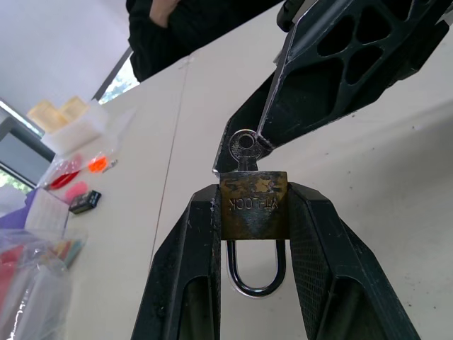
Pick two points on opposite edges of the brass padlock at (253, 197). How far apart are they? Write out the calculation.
True size ≈ 2.2 cm
Edge pixels: (253, 171), (254, 238)
Size in the image = √((254 − 253)² + (238 − 171)²) = 67 px
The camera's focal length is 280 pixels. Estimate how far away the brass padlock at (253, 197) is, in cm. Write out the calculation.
Depth = focal length × true size ÷ size in the image = 280 × 2.2 ÷ 67 = 9.2 cm
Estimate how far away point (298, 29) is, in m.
0.076
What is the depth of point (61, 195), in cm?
44.6
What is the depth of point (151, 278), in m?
0.061
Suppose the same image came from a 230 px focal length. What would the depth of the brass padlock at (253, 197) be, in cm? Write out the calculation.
Depth = focal length × true size ÷ size in the image = 230 × 2.2 ÷ 67 = 7.6 cm
